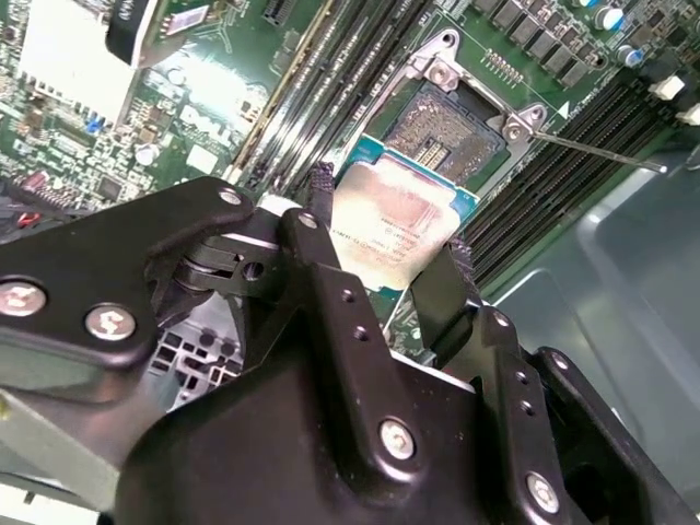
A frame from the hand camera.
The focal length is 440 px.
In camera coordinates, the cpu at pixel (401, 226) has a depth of 0.14 m.
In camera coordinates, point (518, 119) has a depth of 0.20 m.
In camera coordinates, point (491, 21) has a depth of 0.18 m.
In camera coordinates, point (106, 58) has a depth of 0.19 m.
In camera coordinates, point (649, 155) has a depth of 0.22 m.
